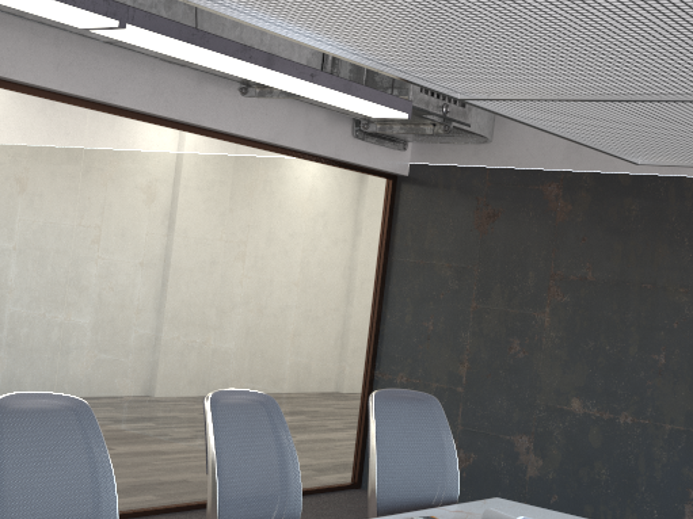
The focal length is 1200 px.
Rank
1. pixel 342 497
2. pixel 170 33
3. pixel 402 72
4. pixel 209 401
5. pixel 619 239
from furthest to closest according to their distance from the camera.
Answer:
pixel 342 497 > pixel 619 239 > pixel 170 33 > pixel 209 401 > pixel 402 72

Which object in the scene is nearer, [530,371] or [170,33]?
[170,33]

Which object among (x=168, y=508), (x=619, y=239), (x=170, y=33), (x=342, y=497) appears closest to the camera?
(x=170, y=33)

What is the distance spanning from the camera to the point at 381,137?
8.86 metres

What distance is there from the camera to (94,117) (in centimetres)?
681

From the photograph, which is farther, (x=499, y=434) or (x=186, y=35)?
(x=499, y=434)

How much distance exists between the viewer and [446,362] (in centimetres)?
895

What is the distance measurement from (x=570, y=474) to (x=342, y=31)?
5603 mm

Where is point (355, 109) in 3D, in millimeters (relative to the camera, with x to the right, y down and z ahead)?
(46, -741, 5919)

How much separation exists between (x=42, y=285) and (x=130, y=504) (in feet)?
5.17

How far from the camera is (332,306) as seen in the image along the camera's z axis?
8.84m

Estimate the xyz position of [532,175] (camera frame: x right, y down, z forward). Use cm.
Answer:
(133, -60, 866)

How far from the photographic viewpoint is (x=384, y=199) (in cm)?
927

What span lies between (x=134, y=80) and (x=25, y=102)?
716 millimetres

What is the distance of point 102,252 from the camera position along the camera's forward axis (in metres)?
6.96

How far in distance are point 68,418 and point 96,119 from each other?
11.3ft

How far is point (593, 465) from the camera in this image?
8223mm

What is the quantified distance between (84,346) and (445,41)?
4.15 meters

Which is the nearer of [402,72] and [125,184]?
[402,72]

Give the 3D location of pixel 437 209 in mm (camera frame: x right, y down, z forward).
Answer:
(685, -380, 9099)

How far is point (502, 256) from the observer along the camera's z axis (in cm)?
875

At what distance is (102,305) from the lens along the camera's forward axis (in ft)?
23.0

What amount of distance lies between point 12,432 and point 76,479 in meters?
0.27
